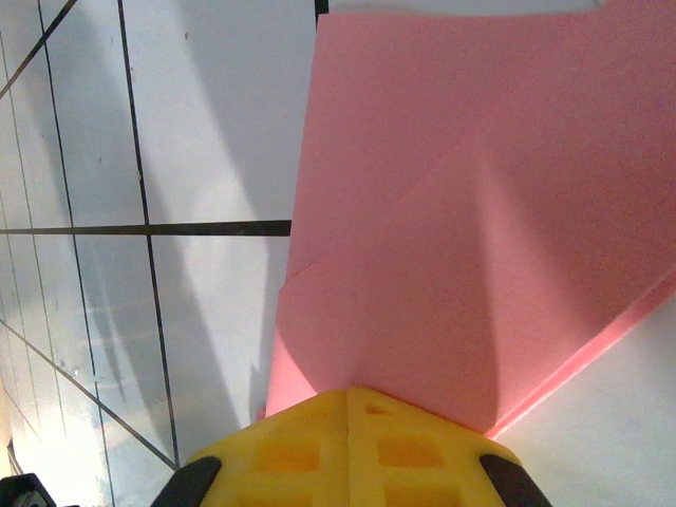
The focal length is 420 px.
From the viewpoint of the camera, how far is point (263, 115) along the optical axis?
10.2 cm

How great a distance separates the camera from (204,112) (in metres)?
0.12

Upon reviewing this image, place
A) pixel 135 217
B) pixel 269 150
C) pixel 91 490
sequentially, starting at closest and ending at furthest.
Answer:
pixel 269 150, pixel 135 217, pixel 91 490

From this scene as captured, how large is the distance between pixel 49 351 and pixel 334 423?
329 millimetres

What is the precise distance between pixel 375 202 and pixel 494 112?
25 mm

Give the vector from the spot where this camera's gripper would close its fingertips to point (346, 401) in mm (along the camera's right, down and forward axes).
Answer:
(0, -6, -12)

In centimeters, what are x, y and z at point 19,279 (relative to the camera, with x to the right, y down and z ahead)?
(-27.3, 1.8, 35.5)

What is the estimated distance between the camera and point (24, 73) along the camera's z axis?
0.822 feet

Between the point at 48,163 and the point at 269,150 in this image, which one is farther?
the point at 48,163

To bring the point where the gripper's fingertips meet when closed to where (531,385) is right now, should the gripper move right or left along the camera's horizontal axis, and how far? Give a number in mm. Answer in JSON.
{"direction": "right", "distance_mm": 27}

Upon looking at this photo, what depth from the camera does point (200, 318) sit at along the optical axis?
0.14 metres

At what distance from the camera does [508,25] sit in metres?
0.06

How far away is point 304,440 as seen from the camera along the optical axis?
7.0 cm

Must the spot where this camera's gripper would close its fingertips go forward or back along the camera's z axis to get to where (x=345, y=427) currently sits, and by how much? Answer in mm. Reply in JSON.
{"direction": "back", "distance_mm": 21}

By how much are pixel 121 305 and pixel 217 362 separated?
0.08 meters

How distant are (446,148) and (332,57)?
3.3 centimetres

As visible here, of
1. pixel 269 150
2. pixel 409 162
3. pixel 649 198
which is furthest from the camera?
pixel 269 150

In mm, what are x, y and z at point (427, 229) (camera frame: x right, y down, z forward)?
(15, -5, 69)

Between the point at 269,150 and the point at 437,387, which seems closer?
the point at 437,387

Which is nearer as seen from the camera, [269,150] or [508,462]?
[508,462]

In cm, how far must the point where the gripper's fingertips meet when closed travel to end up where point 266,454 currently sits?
2.7

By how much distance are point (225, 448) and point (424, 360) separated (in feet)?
0.12

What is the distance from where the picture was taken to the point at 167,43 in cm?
12.9

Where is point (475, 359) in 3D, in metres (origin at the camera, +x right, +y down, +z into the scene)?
(0.022, 0.016, 0.067)

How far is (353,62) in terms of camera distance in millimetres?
78

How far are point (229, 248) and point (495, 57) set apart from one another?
0.09 meters

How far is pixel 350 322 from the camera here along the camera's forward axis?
8.3 cm
